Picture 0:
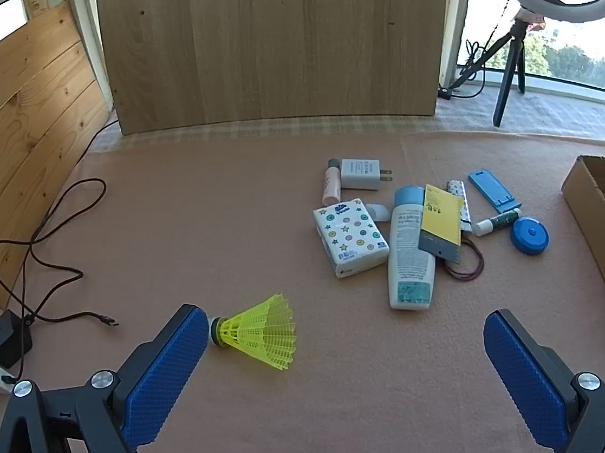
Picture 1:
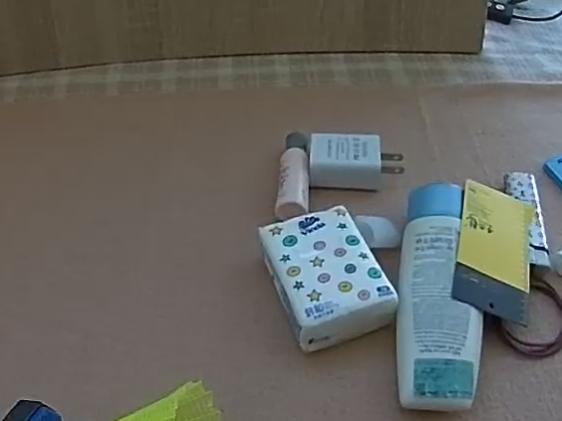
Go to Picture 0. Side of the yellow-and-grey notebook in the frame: right.
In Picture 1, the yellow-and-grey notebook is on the right.
